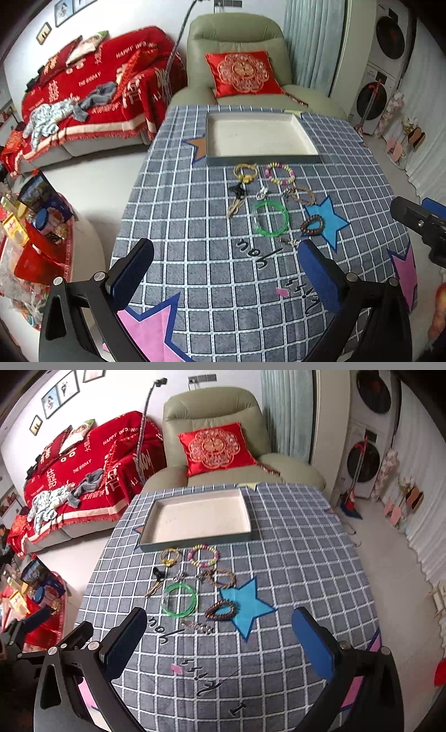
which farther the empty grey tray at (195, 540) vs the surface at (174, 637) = empty grey tray at (195, 540)
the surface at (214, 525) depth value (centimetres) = 46.2
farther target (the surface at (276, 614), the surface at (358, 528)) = surface at (358, 528)
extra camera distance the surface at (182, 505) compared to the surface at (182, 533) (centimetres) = 7.9
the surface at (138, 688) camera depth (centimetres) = 23.4
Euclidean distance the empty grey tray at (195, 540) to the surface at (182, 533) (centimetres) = 7.2
